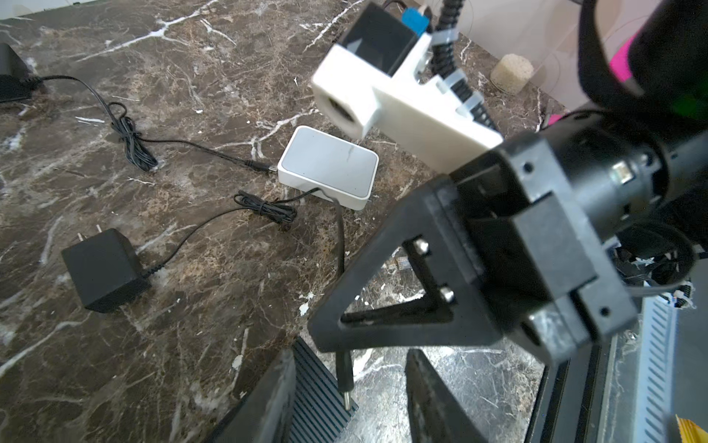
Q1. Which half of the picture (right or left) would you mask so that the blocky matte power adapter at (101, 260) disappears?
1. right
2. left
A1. 2

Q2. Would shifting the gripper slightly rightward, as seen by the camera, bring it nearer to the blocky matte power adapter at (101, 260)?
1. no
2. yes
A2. 1

